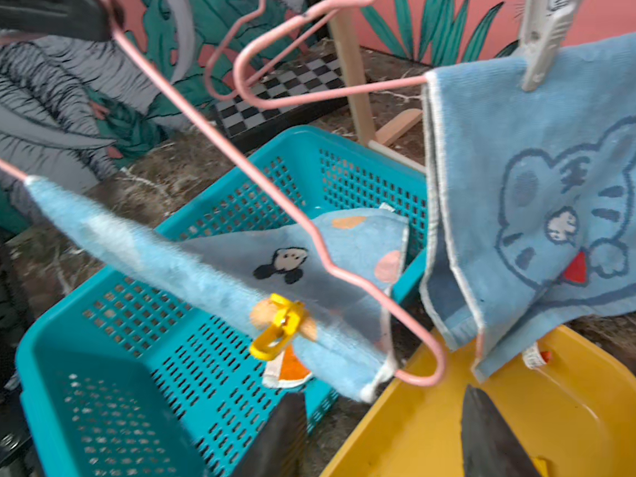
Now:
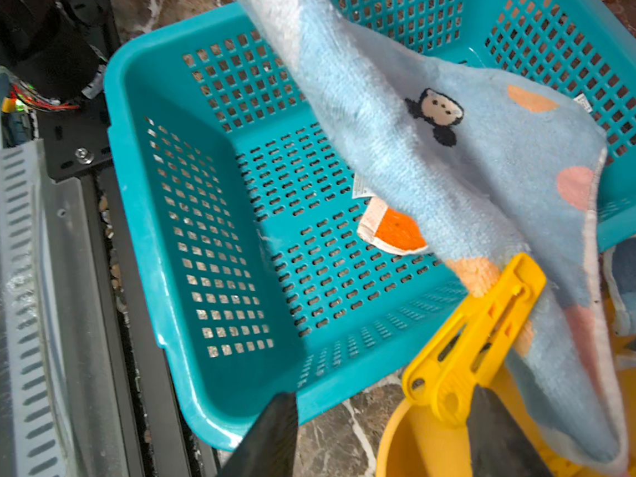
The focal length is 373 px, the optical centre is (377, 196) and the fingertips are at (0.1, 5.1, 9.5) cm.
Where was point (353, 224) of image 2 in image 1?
[260, 379]
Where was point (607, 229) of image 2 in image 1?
[402, 283]
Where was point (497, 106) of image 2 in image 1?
[327, 236]
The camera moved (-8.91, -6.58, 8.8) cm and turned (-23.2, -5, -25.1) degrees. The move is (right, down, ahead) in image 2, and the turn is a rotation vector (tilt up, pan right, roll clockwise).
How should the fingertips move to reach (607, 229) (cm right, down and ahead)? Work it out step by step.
Same point in image 1: (402, 283)
Lens distortion: small
Corrected for the turn = (402, 283) rotated by (23.2, 5, 25.1) degrees = (427, 144)
Parallax in x = 427 - 607 = -180 px
Pixels from centre = 427 - 377 = 50 px
Depth = (focal length * move right - pixels from centre * move ahead) / parallax = (373 * (-8.91) - 50 * 8.8) / (-180) = (-3323.43 - 440) / (-180) = -3763.43 / (-180) = 20.9 cm
Right of the camera = (x - centre x) * depth / focal length = (607 - 377) * 20.9 / 373 = 12.9 cm
Down from the camera = (y - centre y) * depth / focal length = (229 - 196) * 20.9 / 373 = 1.8 cm
Offset = (right, down, depth) - fingertips = (12.9, 1.8, 20.9) - (0.1, 5.1, 9.5) = (12.8, -3.3, 11.4) cm
Is that point where the fingertips would close? no
